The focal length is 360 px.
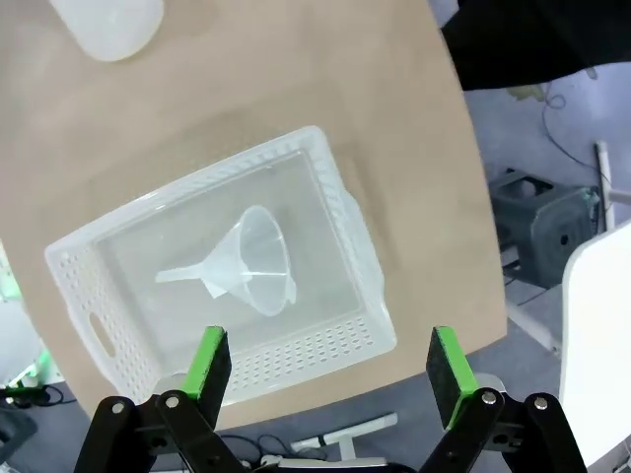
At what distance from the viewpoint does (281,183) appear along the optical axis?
0.354 m

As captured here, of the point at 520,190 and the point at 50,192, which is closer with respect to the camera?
the point at 50,192

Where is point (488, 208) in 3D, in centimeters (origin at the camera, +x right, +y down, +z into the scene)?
(19.8, -3.7, 37.8)

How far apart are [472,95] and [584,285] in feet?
3.358

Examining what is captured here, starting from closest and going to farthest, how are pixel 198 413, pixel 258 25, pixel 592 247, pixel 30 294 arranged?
pixel 198 413 → pixel 258 25 → pixel 30 294 → pixel 592 247

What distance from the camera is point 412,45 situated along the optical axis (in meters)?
0.334

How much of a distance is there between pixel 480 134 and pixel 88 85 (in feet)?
4.276

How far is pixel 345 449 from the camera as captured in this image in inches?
57.36

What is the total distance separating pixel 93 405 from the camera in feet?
1.282

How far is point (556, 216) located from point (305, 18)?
3.009ft

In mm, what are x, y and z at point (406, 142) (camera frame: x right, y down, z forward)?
(94, -102, 355)

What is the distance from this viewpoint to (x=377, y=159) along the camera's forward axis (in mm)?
356

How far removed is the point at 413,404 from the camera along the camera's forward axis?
5.031 ft

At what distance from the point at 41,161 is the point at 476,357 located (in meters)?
1.666

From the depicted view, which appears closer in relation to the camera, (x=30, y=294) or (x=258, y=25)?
(x=258, y=25)

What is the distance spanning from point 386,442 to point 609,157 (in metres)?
1.832

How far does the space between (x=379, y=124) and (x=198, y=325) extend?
292mm

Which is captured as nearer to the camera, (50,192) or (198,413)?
(198,413)

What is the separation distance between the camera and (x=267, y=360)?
369 millimetres

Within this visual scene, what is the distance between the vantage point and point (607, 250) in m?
0.413

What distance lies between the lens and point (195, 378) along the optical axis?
0.104m

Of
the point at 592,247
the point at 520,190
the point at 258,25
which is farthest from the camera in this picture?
the point at 520,190

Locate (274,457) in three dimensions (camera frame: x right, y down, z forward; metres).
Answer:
(-0.203, 1.036, 1.472)
